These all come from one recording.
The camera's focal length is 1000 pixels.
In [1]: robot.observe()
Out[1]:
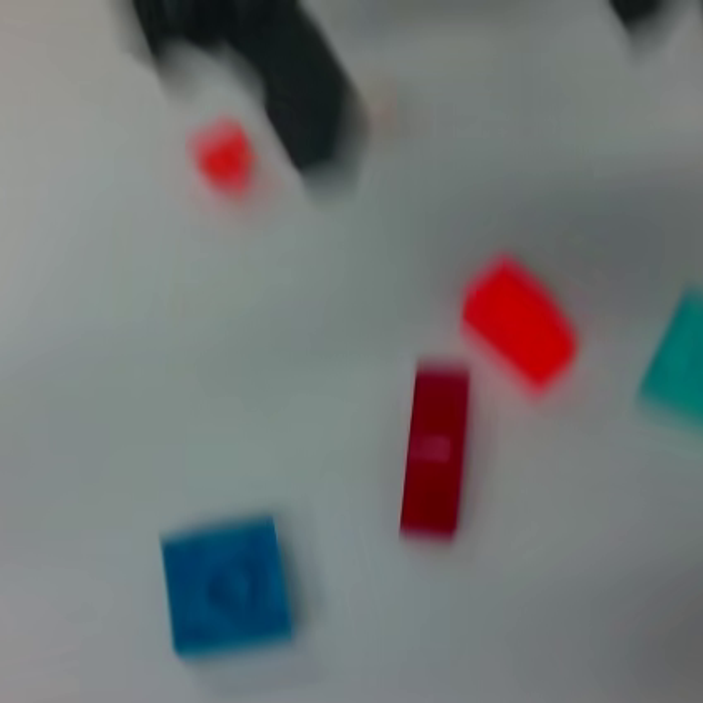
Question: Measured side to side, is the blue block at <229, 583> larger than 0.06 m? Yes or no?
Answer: No.

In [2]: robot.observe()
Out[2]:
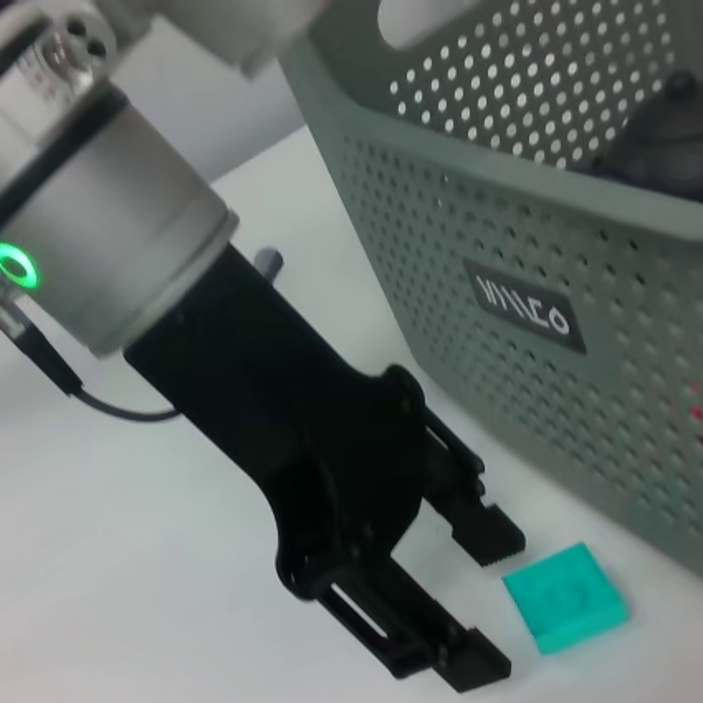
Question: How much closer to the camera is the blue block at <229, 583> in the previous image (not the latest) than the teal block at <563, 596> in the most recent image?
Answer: 0.078 m.

